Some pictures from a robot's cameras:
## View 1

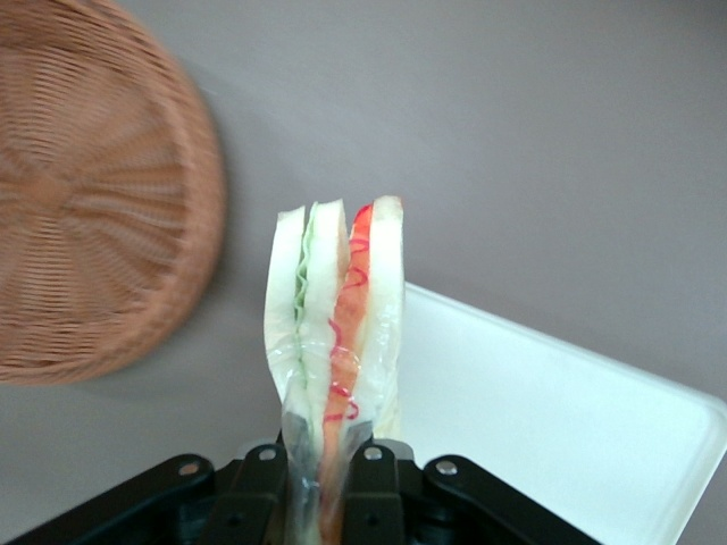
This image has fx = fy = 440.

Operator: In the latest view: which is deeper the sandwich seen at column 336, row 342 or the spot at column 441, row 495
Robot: My answer is the sandwich seen at column 336, row 342.
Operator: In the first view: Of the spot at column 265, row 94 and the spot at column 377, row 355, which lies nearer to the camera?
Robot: I'd say the spot at column 377, row 355.
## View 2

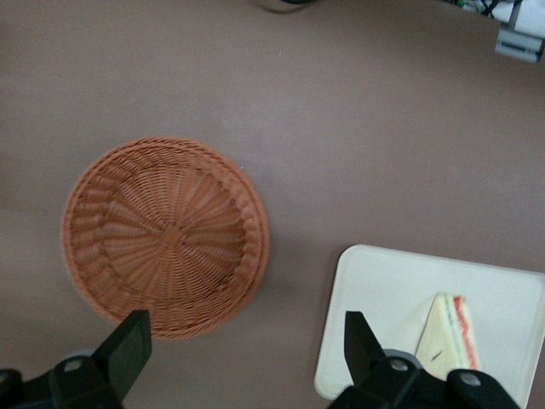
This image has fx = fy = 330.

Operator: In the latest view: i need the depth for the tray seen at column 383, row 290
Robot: Estimated at 54.9 cm.
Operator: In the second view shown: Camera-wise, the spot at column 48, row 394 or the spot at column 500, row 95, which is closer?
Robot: The spot at column 48, row 394.
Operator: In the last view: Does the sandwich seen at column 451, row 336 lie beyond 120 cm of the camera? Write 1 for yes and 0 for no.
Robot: 0
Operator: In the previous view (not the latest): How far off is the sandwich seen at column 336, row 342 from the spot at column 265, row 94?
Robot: Around 28.3 cm, point to point.
